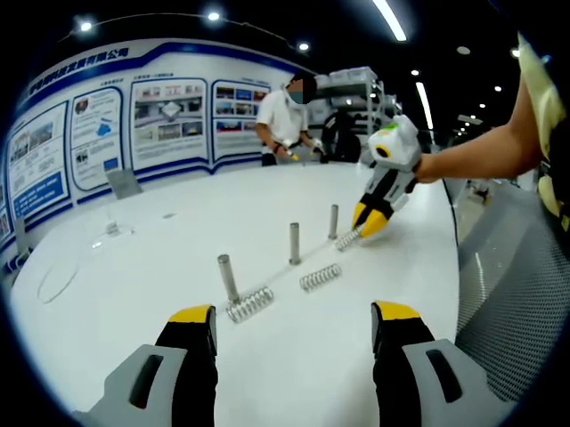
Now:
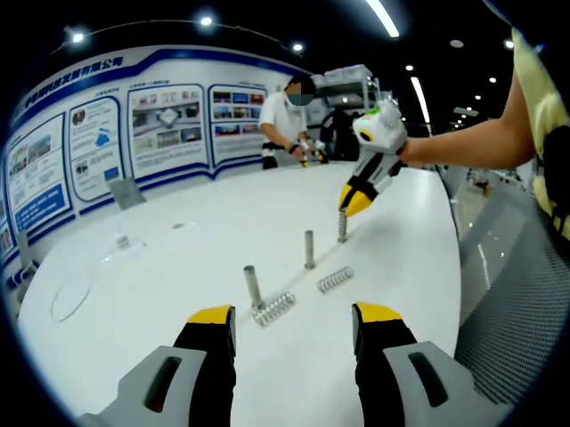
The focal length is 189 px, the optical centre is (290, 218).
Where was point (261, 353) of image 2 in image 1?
[230, 351]
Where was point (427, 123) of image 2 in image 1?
[430, 129]
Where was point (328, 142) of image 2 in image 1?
[329, 143]
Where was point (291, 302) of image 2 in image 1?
[269, 299]
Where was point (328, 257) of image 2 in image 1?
[315, 253]
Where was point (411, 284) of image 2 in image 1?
[404, 286]
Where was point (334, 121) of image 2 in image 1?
[336, 122]
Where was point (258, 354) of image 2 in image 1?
[227, 352]
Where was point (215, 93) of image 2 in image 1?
[218, 89]
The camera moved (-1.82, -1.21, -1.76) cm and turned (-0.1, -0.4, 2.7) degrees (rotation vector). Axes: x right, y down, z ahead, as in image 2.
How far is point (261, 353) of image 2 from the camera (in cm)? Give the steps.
Match in image 1: (230, 351)
Lens distortion: too large to triangulate
Depth by eye ≈ 14.7 cm
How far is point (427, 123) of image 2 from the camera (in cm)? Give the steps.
Match in image 1: (430, 129)
Lens distortion: too large to triangulate
Depth by eye ≈ 286.2 cm
